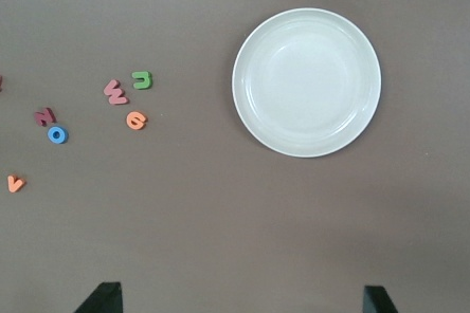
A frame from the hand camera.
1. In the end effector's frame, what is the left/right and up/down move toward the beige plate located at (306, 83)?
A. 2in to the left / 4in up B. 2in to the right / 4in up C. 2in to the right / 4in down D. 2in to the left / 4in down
B. 2in to the right / 4in up
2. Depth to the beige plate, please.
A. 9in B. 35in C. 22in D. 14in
C. 22in
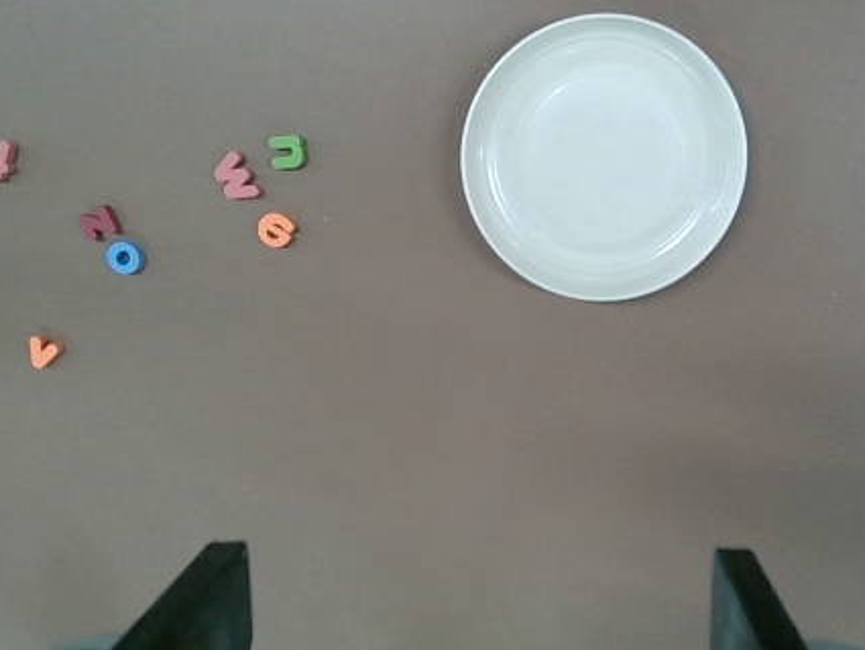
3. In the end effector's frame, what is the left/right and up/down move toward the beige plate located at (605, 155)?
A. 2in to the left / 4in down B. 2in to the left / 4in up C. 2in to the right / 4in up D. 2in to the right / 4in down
C. 2in to the right / 4in up
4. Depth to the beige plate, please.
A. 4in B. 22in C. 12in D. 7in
B. 22in
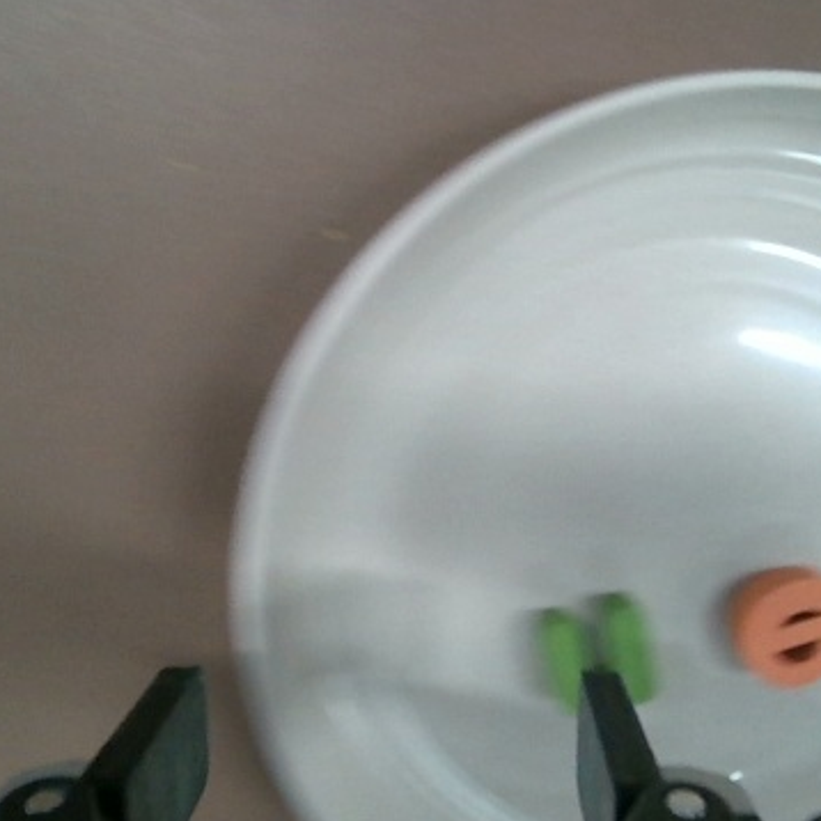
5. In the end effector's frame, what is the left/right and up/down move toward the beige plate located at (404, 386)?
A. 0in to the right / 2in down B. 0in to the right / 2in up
B. 0in to the right / 2in up
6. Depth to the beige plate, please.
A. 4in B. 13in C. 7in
C. 7in
